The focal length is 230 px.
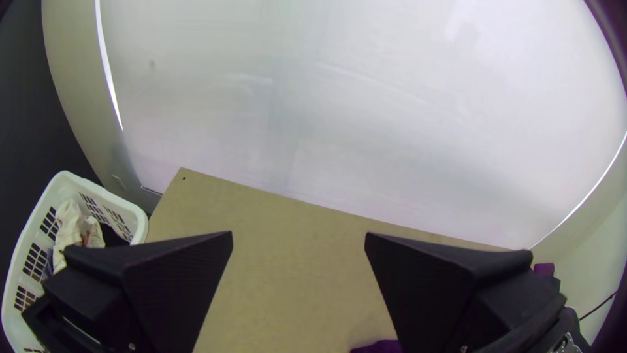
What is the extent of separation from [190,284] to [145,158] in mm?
784

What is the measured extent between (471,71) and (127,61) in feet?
2.539

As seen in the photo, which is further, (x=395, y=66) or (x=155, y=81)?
(x=155, y=81)

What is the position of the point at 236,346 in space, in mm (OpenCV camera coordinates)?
(-90, 243, 257)

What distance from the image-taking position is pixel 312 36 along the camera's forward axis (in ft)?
1.073

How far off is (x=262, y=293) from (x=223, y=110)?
0.380 m

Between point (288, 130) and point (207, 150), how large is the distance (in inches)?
9.41

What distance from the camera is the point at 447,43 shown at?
0.272 meters

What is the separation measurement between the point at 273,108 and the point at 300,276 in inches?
12.84

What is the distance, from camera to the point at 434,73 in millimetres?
320

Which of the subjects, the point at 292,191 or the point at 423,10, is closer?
the point at 423,10

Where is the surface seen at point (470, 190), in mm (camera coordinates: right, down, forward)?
(472, 27, 483)

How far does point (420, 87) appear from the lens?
347 millimetres

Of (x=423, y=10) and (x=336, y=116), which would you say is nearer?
(x=423, y=10)

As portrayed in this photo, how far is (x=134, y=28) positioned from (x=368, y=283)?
0.736 m

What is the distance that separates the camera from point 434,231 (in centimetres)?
61.4

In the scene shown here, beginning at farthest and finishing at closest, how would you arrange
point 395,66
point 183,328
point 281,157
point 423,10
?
point 281,157 > point 395,66 > point 423,10 > point 183,328

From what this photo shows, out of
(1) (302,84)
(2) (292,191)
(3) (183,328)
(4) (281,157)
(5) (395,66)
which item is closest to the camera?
(3) (183,328)

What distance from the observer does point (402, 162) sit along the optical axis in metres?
0.477

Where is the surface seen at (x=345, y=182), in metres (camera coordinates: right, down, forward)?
(0.120, 0.003, 0.554)

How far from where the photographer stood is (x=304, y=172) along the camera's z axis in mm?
558

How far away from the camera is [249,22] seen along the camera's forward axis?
1.050 ft

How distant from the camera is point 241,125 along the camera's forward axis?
49.1 centimetres
